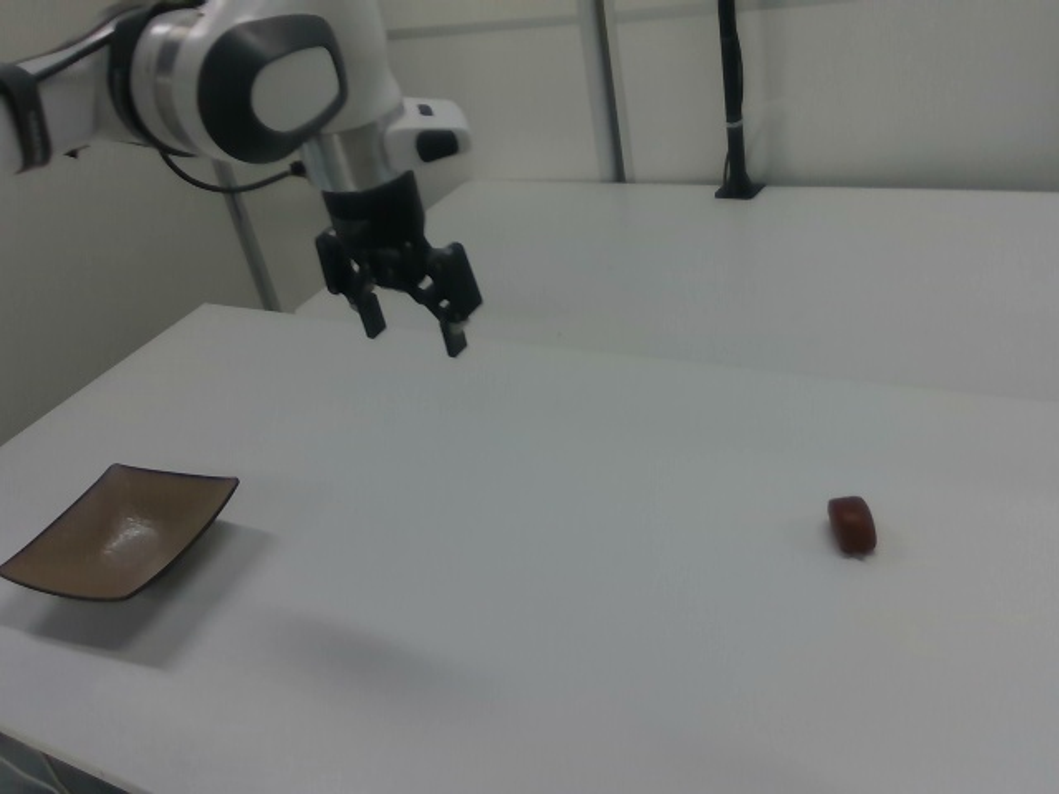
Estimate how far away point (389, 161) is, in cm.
75.1
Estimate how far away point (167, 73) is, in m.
0.642
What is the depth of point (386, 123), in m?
0.737
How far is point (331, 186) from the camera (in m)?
0.755
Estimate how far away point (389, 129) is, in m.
0.738
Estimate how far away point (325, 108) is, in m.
0.674
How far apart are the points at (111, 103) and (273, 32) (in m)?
0.133
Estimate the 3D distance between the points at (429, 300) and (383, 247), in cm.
6.1
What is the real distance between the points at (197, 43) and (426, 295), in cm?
26.7
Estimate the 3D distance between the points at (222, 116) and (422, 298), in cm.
23.7
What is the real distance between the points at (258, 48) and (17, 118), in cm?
15.9
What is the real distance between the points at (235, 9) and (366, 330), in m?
0.324
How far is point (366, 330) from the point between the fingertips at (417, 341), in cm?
5.0
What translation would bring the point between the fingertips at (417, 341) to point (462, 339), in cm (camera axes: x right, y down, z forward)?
4.2, 0.1, -4.0
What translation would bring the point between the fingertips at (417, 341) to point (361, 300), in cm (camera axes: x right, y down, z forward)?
-4.9, -3.6, -0.6
